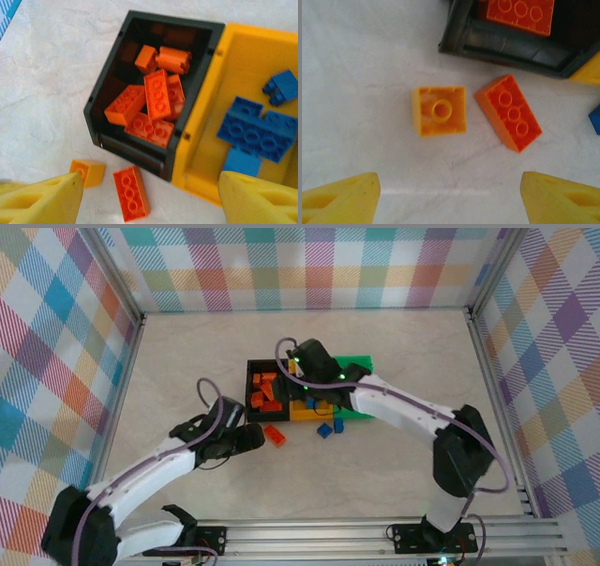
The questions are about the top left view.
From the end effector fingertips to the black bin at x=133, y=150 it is 13.3 cm.
